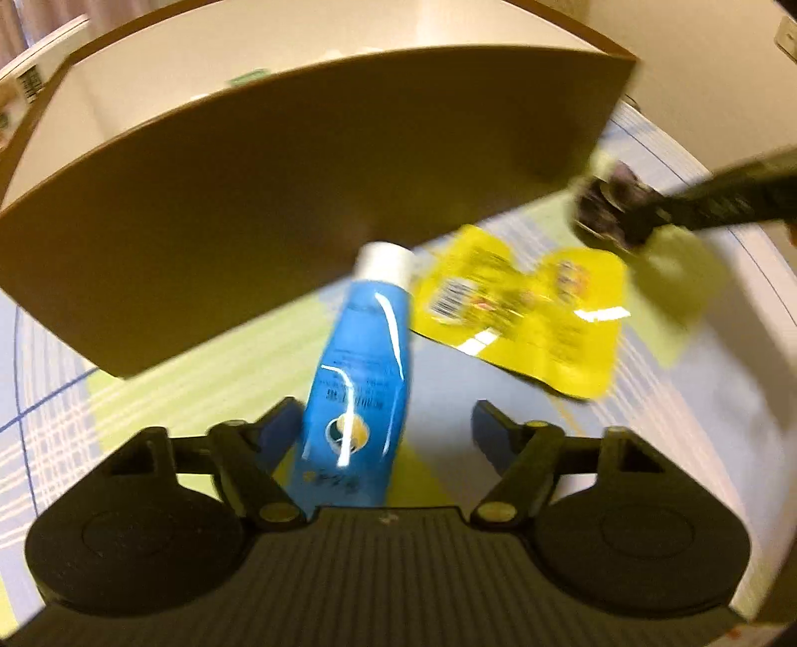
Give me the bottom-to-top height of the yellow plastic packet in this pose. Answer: I'd say 0.030 m.
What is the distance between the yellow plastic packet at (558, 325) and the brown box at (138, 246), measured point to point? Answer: They're about 0.179 m apart.
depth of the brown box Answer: I'd estimate 0.108 m.
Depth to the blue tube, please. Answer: Maybe 0.138 m.
